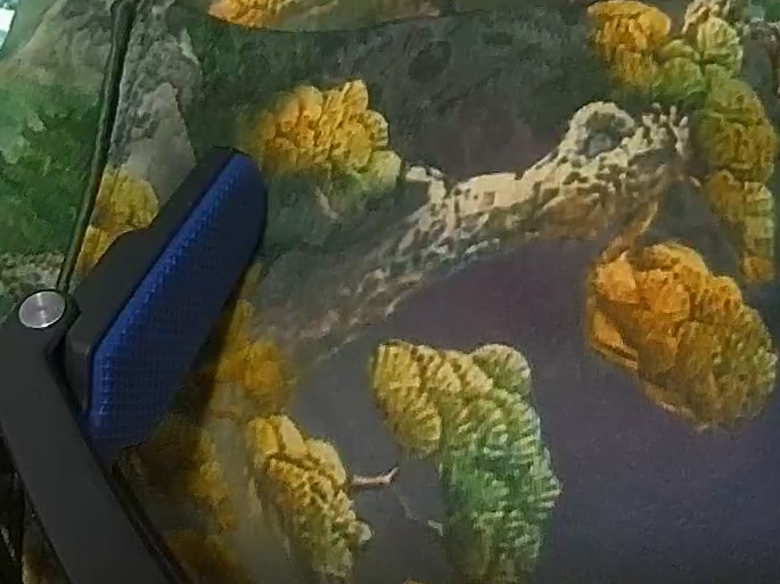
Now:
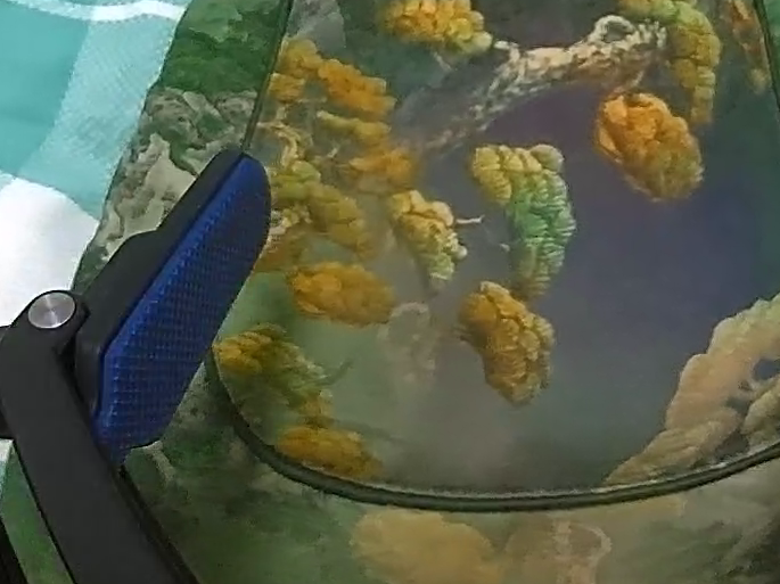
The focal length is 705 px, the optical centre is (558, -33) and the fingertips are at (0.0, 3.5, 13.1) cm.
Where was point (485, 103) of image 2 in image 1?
[392, 267]
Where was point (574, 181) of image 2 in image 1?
[553, 411]
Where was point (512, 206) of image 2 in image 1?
[445, 456]
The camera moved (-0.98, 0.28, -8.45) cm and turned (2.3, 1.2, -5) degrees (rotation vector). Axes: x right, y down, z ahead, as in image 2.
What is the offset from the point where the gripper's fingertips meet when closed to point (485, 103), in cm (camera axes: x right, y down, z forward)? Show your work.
Match in image 1: (392, 267)
Lens distortion: large, but it has little effect on this depth
Corrected for the turn = (392, 267) rotated by (-2.3, -1.2, 5) degrees = (346, 286)
Parallax in y = 286 - 103 = 183 px
Pixels from centre = 286 - (-33) = 319 px
Depth = (focal length × move down - pixels from centre × move ahead) / parallax = (705 × 0.28 - 319 × (-8.45)) / 183 = (197.4 - (-2695.55)) / 183 = 2892.95 / 183 = 15.8 cm
Right of the camera = (x - centre x) × depth / focal length = (485 - 558) × 15.8 / 705 = -1.6 cm
Down from the camera = (y - centre y) × depth / focal length = (103 - (-33)) × 15.8 / 705 = 3.0 cm
From the fingertips = (right, down, depth) - fingertips = (-1.6, 3.0, 15.8) - (0.0, 3.5, 13.1) = (-1.6, -0.5, 2.7) cm
Between the fingers? no
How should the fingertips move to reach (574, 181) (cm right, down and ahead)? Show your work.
Match in image 1: (553, 411)
Lens distortion: too large to triangulate
Estimated depth ≈ 14.4 cm
Right of the camera = (x - centre x) × depth / focal length = (574 - 558) × 14.4 / 705 = 0.3 cm
Down from the camera = (y - centre y) × depth / focal length = (181 - (-33)) × 14.4 / 705 = 4.4 cm
From the fingertips = (right, down, depth) - fingertips = (0.3, 4.4, 14.4) - (0.0, 3.5, 13.1) = (0.3, 0.9, 1.3) cm
Between the fingers? maybe
